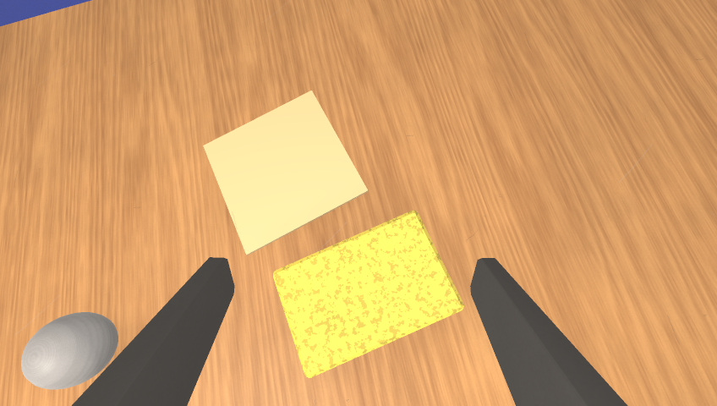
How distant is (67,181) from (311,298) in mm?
222

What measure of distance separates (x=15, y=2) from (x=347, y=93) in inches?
91.71

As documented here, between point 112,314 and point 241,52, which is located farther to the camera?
point 241,52

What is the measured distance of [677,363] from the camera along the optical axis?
0.155 m

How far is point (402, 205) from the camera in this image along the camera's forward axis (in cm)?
19.1

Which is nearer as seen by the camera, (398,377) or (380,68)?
(398,377)

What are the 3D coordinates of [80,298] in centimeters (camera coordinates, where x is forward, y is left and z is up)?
(19.6, 18.9, -6.5)

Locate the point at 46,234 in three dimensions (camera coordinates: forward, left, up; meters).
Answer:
(0.211, 0.228, -0.023)

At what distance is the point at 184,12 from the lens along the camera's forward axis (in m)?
0.255

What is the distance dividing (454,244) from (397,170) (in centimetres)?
6.1

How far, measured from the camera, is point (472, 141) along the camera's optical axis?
7.80 inches

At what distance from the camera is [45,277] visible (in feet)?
0.665

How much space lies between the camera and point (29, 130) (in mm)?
238

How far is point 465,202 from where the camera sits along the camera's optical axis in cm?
18.8

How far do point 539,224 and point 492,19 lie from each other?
0.530 feet

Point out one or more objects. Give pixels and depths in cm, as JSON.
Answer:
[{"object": "sponge", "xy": [365, 293], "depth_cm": 14.8}, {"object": "tile", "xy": [282, 172], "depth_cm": 20.3}, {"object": "ball", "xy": [69, 350], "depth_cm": 15.3}]

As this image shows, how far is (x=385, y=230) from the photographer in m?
0.156

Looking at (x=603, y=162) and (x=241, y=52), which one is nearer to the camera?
(x=603, y=162)
